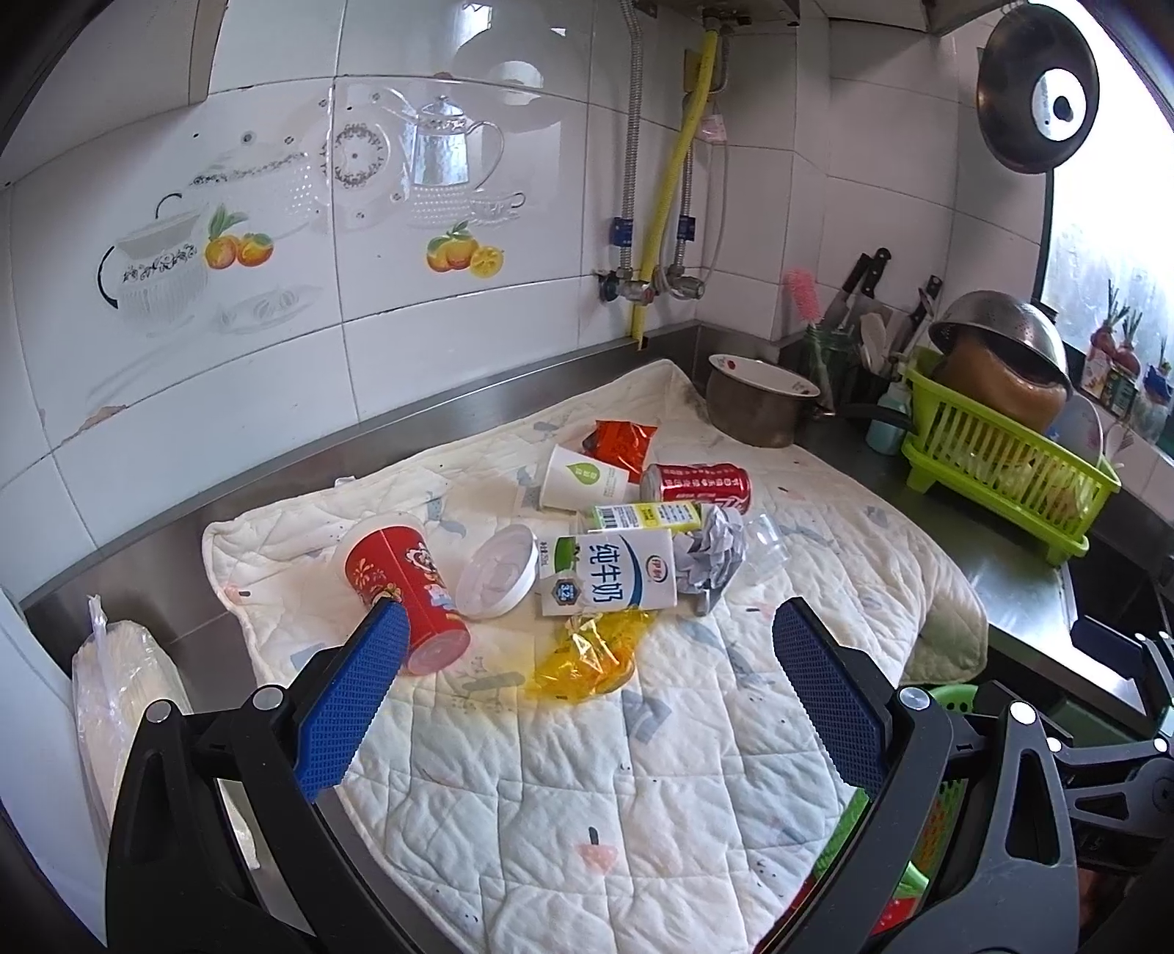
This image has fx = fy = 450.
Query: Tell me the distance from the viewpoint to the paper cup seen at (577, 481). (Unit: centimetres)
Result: 45.8 cm.
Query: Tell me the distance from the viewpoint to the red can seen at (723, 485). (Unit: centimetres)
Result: 45.9 cm.
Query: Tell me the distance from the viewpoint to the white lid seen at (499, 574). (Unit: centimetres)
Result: 38.0 cm.
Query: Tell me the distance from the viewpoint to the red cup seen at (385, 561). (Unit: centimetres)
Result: 31.9 cm.
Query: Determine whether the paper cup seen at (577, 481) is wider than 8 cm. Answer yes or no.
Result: No.
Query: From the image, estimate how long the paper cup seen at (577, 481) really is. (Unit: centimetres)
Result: 8.4 cm.
